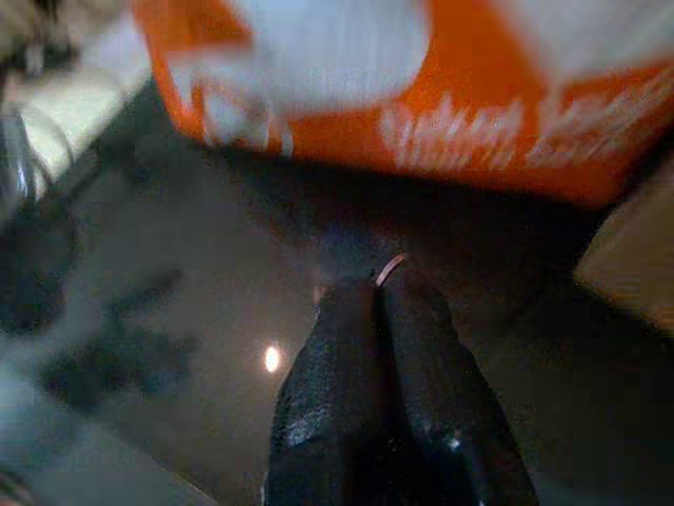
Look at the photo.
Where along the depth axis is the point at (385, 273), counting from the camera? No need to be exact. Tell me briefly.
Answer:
Estimated at 4 inches.
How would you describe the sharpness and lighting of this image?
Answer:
Blurry and dimly lit
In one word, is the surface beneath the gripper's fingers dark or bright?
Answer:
Dark
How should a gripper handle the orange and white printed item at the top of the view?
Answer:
Grip it gently by its edges so that it doesn't get crushed.
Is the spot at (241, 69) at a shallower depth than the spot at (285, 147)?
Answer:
Yes
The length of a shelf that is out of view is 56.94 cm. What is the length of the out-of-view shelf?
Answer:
The out-of-view shelf is 56.94 cm long.
